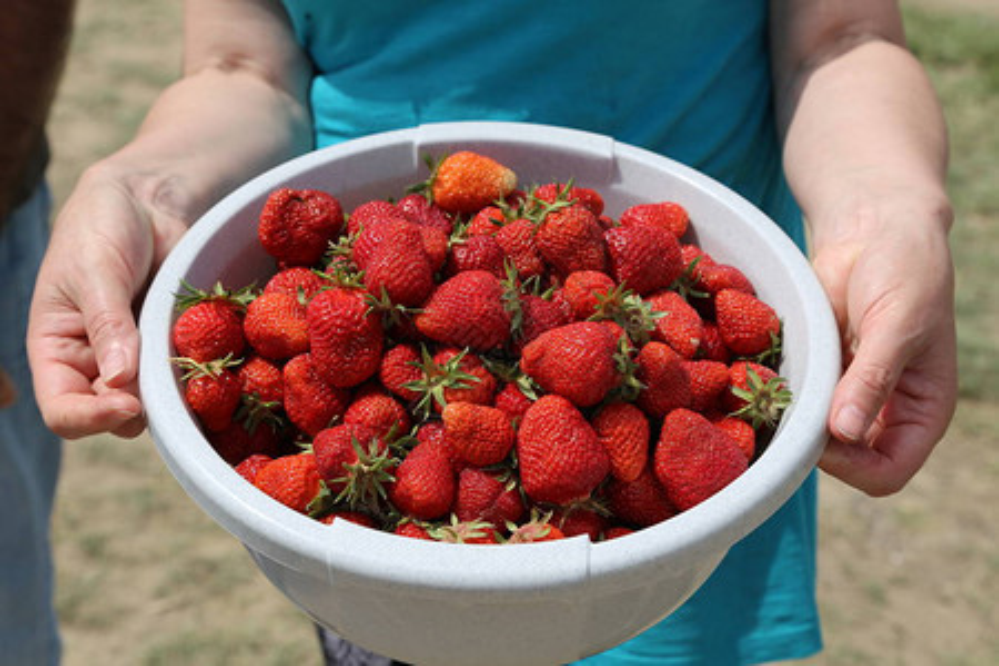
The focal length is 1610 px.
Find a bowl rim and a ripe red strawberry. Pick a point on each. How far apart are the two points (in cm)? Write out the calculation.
Bowl rim: at (487, 562), depth ~ 59.9 cm
Ripe red strawberry: at (558, 453), depth ~ 64.1 cm
Difference across the image ~ 4.6 cm
Depth difference = 64.1 - 59.9 = 4.2 cm
Total distance = sqrt(difference across the image**2 + depth difference**2) = sqrt(4.6**2 + 4.2**2) = 6.2 cm
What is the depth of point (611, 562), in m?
0.603
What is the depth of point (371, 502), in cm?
66.1
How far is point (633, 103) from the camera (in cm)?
80.2
